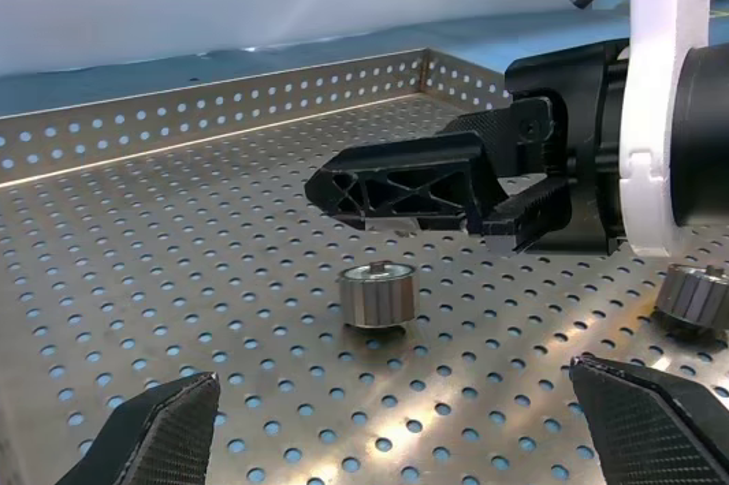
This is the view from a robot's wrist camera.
| sensor-to-metal roller @ x=378, y=291 distance | 25.7cm. |
| the metal roller @ x=378, y=291 est. width | 3.7cm. |
